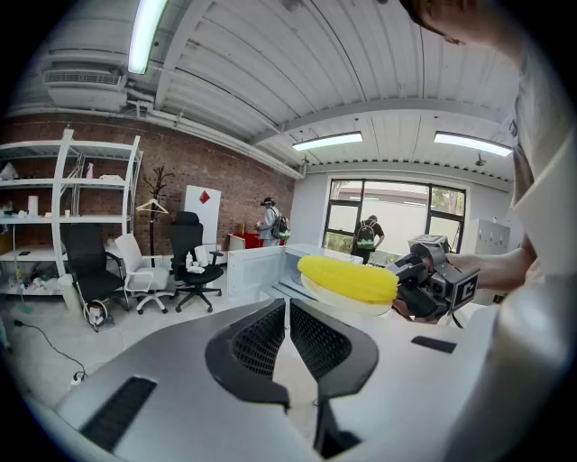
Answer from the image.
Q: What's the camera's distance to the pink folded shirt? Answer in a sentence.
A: The camera can't see the pink folded shirt from here.
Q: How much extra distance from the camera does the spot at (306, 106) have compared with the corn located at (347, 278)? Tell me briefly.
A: by 1.47 metres
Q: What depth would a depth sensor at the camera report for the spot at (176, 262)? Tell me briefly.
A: About 1.33 metres.
